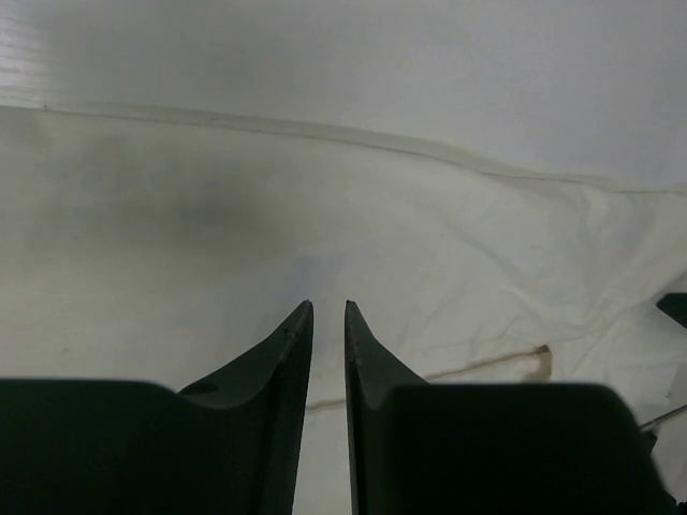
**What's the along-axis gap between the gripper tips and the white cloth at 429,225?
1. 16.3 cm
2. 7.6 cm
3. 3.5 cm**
2

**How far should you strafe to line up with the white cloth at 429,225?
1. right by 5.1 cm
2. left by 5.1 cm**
1

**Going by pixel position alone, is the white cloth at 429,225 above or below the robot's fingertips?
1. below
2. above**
2

